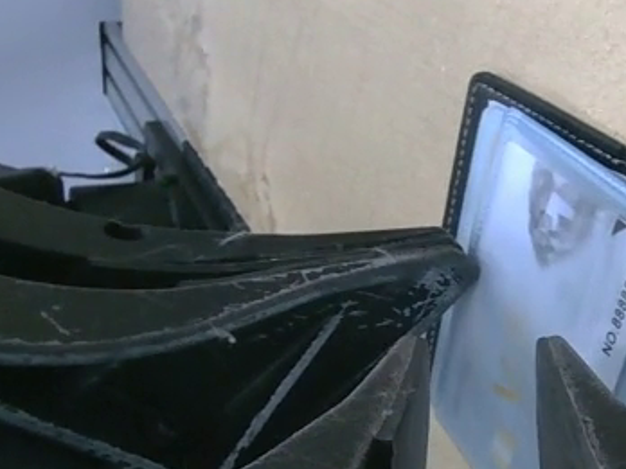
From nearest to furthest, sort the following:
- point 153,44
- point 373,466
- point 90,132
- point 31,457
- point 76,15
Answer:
1. point 373,466
2. point 31,457
3. point 153,44
4. point 76,15
5. point 90,132

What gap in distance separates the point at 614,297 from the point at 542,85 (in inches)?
2.29

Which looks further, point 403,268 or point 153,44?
point 153,44

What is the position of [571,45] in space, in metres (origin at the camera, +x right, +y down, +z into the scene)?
(0.058, -0.043, 0.172)

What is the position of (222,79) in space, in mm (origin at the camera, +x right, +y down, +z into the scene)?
(-45, -81, 438)

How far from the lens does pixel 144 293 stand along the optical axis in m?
0.171

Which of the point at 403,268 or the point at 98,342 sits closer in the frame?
the point at 98,342

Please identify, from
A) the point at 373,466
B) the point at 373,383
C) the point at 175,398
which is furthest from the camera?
the point at 175,398

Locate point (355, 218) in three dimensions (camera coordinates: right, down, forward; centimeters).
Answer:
(1.7, -0.6, 29.7)

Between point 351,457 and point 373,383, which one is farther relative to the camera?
point 373,383

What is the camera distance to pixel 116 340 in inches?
6.18

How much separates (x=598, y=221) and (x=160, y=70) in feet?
1.499

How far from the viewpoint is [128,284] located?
0.178 m

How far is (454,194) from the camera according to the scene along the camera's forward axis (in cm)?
21.6

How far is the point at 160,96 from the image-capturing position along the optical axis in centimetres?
58.3

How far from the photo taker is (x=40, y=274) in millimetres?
173

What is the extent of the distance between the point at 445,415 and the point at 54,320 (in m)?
0.122

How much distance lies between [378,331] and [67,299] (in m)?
0.069

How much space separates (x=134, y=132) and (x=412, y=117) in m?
0.453

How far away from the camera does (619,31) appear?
0.515ft

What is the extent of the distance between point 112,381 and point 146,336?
0.015 metres

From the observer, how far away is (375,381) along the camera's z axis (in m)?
0.115

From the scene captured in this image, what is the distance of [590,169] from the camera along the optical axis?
6.31 inches
